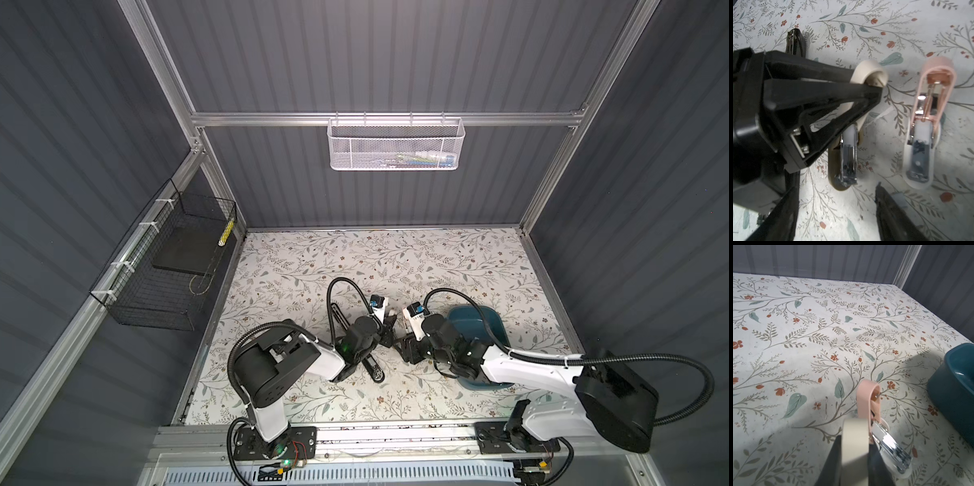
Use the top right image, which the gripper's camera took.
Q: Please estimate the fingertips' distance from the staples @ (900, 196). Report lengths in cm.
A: about 8.3 cm
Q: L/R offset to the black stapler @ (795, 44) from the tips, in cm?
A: 6.9 cm left
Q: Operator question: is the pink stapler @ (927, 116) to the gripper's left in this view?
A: no
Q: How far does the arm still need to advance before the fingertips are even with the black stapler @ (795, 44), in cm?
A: about 20.0 cm
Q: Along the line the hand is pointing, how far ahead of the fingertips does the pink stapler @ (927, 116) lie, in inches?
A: about 2.1 in
